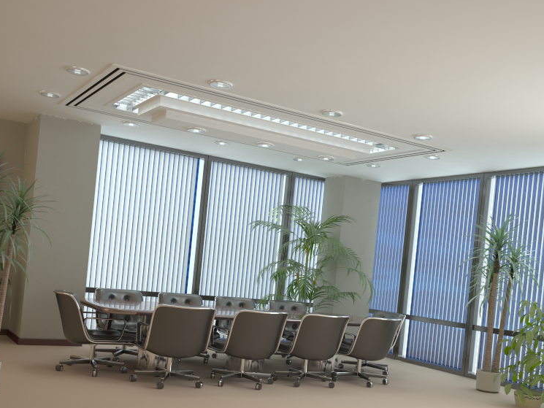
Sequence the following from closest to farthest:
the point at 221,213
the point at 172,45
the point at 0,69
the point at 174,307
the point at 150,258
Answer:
the point at 172,45, the point at 174,307, the point at 0,69, the point at 150,258, the point at 221,213

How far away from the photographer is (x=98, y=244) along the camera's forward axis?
31.7ft

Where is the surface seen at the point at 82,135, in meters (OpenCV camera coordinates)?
(-2.56, -0.91, 8.86)

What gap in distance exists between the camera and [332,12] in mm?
4474

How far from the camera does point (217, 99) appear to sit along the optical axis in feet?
23.0

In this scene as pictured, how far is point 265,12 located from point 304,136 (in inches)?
139

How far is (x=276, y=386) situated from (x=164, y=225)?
4.00 m

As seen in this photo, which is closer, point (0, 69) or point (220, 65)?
point (220, 65)

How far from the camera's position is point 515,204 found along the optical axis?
9.24 m

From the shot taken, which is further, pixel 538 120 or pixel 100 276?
pixel 100 276

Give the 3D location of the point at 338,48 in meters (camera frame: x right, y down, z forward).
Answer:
(0.51, -1.19, 5.13)

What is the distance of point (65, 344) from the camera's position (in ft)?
28.1

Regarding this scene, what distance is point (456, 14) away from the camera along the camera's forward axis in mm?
4307

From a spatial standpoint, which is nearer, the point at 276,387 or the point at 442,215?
the point at 276,387

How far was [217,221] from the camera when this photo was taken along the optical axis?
1074cm

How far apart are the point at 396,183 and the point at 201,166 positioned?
338 cm

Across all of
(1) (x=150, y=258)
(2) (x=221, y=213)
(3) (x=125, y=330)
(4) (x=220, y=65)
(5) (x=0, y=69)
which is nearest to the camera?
(4) (x=220, y=65)

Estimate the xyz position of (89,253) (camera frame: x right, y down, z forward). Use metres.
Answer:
(-2.72, 0.74, 9.58)

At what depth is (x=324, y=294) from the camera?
1020cm

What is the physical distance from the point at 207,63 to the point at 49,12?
1385mm

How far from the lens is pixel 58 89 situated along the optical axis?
7269mm

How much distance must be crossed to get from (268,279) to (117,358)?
13.2 ft

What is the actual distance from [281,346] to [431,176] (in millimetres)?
4428
